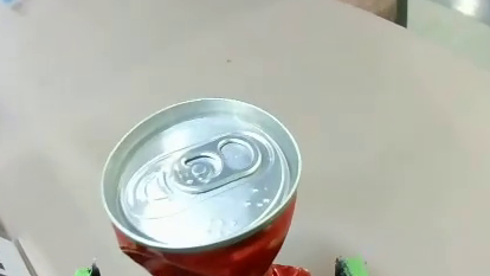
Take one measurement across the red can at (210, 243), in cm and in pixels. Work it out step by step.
Actual size ~ 4.0 cm
Opposite edges: (125, 251), (284, 238)
Apparent size = sqrt((284 - 125)**2 + (251 - 238)**2) = 160 px
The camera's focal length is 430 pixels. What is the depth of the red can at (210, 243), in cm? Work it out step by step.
Distance from the camera = focal length * actual size / apparent size = 430 * 4.0 / 160 = 10.8 cm
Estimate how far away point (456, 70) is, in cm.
23.4
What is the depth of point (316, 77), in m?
0.27
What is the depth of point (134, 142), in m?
0.12
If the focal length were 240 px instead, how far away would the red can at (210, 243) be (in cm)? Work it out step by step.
Distance from the camera = focal length * actual size / apparent size = 240 * 4.0 / 160 = 6.0 cm
